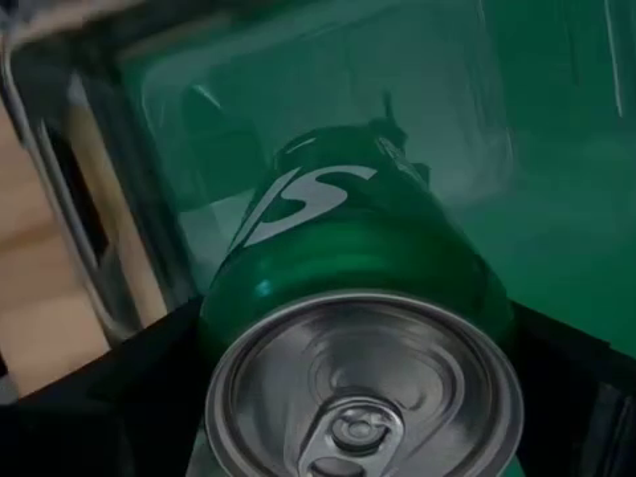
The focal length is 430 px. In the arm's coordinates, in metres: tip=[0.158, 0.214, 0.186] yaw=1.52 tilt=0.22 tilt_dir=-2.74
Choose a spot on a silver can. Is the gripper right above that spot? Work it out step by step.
Silver can: pixel (363, 390)
Spot straight below the gripper: (336, 317)
Gap right in the image ~ 0.006 m
Gap up in the image ~ -0.007 m
Image right, in the arm's axes = (cos(yaw), sin(yaw)) = (cos(1.52), sin(1.52)) = (0.051, 0.999)
Image up, in the arm's axes = (-sin(yaw), cos(yaw)) = (-0.999, 0.051)
Move = gap right * image right + gap up * image up = 0.006 * (0.051, 0.999) + (-0.007) * (-0.999, 0.051) = (0.007, 0.006) m
Goal = tip + move = (0.158, 0.214) + (0.007, 0.006) = (0.165, 0.220) m
Distance to move = sqrt(0.007**2 + 0.006**2) = 0.009 m
Lined up (within 0.02 m)? 0.009 < 0.02, so yes
